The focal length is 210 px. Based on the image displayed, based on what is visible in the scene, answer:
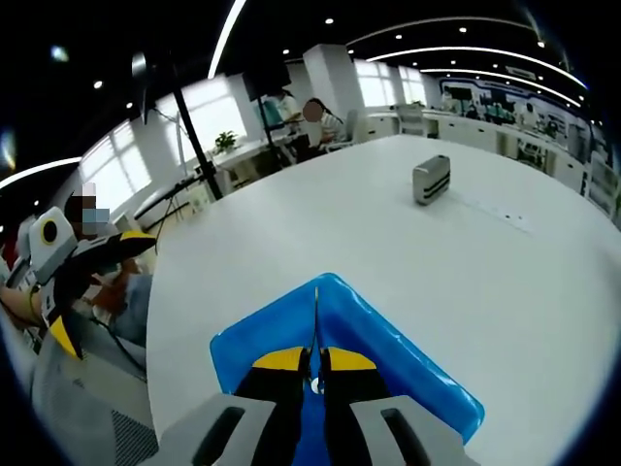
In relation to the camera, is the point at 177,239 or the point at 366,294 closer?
the point at 366,294

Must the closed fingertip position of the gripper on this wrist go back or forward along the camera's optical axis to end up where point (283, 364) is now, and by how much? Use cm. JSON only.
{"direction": "back", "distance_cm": 4.7}

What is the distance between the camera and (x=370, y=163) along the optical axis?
558 mm

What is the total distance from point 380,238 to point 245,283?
19.8cm

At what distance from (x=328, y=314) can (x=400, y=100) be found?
681.6 centimetres

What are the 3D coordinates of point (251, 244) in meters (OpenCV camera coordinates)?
(-0.106, -0.008, 0.343)

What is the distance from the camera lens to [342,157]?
67.4 cm

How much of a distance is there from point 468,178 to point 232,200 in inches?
25.95

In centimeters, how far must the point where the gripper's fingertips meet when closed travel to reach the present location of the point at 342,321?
5.7

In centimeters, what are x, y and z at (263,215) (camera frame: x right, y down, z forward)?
(-10.7, -7.3, 42.9)

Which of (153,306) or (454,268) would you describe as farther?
(153,306)

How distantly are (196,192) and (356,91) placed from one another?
4.118 metres

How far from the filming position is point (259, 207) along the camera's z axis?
1.537 feet

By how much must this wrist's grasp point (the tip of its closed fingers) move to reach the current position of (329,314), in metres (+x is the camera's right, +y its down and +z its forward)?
(0.011, -0.001, 0.059)

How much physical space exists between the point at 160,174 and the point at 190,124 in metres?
3.508

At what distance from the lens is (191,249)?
39.3 cm

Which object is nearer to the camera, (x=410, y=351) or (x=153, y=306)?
(x=410, y=351)

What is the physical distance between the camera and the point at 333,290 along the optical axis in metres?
0.167

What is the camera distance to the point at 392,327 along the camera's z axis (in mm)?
119

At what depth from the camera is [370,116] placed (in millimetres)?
2784

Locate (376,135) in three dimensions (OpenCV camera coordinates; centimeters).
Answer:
(104.2, -185.1, 285.5)

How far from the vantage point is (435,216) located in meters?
0.285

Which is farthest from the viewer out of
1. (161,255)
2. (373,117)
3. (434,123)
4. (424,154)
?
(373,117)

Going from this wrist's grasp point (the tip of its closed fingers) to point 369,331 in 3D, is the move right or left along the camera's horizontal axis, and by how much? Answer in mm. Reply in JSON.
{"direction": "right", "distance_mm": 38}

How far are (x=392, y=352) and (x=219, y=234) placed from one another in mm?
398

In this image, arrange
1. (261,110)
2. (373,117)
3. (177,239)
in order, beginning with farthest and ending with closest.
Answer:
(373,117), (261,110), (177,239)

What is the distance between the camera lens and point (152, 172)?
281.7 centimetres
